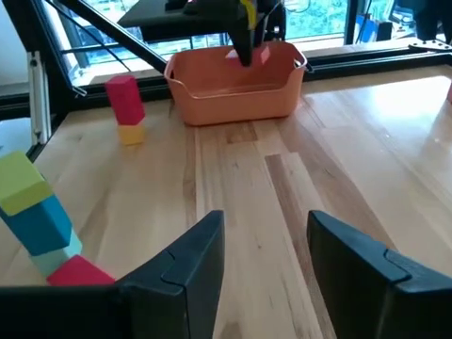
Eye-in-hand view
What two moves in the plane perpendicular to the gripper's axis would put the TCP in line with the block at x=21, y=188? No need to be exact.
0.16 m to the left; 0.03 m down.
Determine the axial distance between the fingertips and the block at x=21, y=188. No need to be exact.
About 0.09 m.
